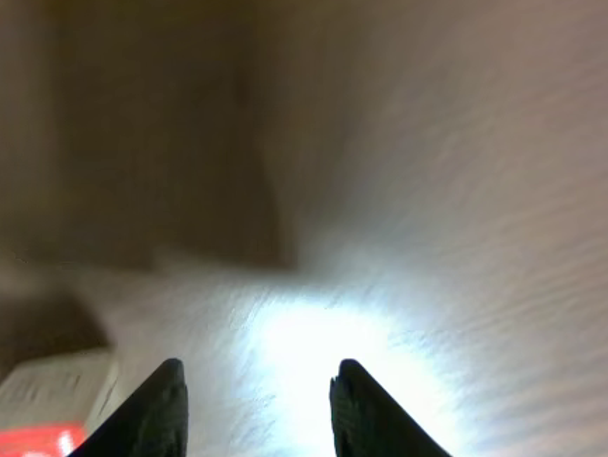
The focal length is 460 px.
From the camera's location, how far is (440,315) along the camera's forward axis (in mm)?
130

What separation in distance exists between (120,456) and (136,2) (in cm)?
9.4

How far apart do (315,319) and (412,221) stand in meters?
0.037

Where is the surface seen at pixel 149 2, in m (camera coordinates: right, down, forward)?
(-0.036, -0.052, 0.101)

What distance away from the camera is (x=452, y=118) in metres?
0.117

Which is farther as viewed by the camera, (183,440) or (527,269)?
(527,269)

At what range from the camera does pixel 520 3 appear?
0.366 ft

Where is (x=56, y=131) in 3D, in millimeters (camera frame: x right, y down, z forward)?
(-60, -24, 105)

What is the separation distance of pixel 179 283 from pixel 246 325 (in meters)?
0.022

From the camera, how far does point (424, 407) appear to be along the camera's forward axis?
0.137 meters

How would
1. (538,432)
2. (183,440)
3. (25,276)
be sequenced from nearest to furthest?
(183,440) < (25,276) < (538,432)

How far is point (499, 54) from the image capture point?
11.4 cm

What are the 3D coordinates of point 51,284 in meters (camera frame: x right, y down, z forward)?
(-0.067, 0.015, 0.114)

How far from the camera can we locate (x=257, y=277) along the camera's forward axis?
12.1cm

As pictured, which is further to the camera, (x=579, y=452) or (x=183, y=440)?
(x=579, y=452)

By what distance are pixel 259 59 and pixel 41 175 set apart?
0.061m

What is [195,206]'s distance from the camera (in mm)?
114

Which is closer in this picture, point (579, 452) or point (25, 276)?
point (25, 276)

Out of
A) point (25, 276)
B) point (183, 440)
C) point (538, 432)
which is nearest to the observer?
point (183, 440)

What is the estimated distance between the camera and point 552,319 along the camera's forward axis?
135 mm

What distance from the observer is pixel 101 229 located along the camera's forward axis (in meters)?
0.112

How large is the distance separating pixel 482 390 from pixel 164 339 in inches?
3.63

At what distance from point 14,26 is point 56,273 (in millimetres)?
61
